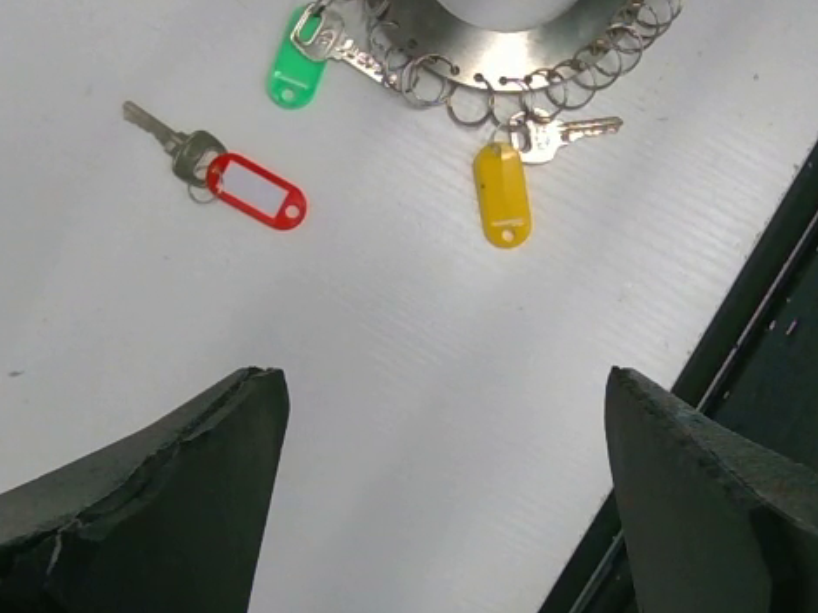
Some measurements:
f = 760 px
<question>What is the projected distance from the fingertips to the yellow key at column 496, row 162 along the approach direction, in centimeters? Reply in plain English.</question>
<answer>That'd be 18.7 centimetres.</answer>
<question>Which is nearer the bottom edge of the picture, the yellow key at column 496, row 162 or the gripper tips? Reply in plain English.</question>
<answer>The gripper tips are nearer the bottom of the picture than the yellow key at column 496, row 162.</answer>
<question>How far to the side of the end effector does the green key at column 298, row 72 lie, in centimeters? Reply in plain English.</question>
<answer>I'd say 6.9 centimetres left.</answer>
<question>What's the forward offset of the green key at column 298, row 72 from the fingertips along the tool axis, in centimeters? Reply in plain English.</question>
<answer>21.9 centimetres in the pointing direction.</answer>
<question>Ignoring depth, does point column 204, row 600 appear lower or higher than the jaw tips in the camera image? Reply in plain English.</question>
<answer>Point column 204, row 600 is lower in the camera image.</answer>
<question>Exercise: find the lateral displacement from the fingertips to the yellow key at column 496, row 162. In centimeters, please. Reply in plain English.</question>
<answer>Maybe 2.2 centimetres right.</answer>
